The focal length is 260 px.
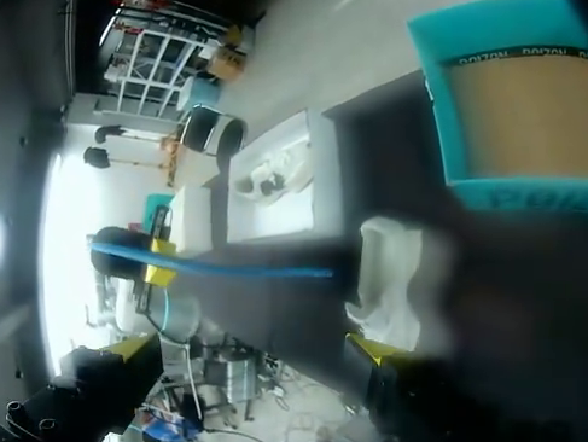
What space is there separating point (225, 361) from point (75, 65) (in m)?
5.151

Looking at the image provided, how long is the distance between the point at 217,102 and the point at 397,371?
3861 mm

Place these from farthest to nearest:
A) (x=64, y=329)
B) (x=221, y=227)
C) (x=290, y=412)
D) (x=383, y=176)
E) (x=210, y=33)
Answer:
(x=64, y=329)
(x=210, y=33)
(x=290, y=412)
(x=221, y=227)
(x=383, y=176)

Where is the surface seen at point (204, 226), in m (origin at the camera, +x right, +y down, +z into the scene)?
(-0.409, 0.022, 1.123)

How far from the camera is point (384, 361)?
0.251 feet

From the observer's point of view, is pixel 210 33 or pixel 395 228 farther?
pixel 210 33

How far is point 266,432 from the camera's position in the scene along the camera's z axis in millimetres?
1785

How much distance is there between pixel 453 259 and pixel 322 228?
0.267m

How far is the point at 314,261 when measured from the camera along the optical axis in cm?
62.7

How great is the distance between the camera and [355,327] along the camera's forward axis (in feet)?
1.660

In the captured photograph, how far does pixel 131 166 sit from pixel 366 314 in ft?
15.296

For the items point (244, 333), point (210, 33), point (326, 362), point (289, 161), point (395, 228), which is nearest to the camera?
point (395, 228)

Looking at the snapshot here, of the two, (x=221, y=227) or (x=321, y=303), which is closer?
(x=321, y=303)

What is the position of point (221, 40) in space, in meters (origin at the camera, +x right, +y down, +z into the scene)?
(-0.802, -2.327, 2.558)

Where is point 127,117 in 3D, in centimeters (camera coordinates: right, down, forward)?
(-298.9, -202.9, 373.2)

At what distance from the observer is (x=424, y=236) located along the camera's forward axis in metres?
0.422

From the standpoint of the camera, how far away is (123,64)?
2.712 meters

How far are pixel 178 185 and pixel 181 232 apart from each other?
3528 mm

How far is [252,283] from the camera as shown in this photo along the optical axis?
830 millimetres

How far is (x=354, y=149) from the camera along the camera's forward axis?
56.5 cm

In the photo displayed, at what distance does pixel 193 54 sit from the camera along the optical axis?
9.711ft

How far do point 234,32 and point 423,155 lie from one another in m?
3.292
